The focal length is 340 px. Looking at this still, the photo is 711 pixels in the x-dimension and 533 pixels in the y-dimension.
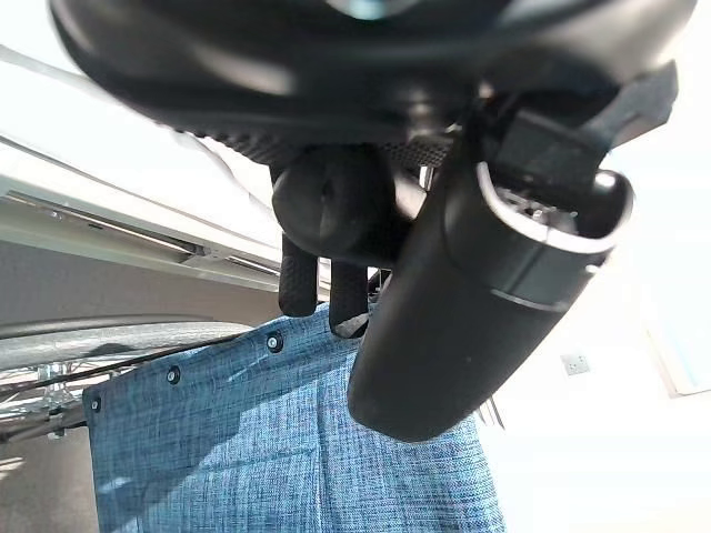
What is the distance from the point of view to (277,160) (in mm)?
69

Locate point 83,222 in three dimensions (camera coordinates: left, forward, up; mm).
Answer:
(195, 228, 38)

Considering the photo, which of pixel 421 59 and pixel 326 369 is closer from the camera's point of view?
pixel 421 59

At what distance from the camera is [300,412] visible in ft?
0.72

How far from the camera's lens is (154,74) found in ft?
0.14

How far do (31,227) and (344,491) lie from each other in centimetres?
25.4

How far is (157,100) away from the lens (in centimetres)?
4.6

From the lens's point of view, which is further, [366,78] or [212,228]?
[212,228]

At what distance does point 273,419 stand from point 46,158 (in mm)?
209

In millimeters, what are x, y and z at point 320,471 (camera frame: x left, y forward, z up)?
(31, 203, -116)

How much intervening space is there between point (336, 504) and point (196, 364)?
0.486 ft

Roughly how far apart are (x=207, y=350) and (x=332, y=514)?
0.483 ft

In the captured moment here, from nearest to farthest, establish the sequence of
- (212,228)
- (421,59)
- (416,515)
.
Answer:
(421,59) → (416,515) → (212,228)

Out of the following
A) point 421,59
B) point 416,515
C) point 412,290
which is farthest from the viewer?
point 416,515

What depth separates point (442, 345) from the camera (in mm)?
62

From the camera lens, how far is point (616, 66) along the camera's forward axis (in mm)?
42

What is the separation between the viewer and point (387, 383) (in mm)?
73

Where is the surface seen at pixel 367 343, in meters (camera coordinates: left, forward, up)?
(0.001, 0.076, -0.015)

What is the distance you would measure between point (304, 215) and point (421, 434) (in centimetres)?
5.7

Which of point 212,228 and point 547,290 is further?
point 212,228

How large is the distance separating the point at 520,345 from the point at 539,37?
46mm

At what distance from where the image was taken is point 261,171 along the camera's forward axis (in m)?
0.30

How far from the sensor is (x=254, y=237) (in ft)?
1.15
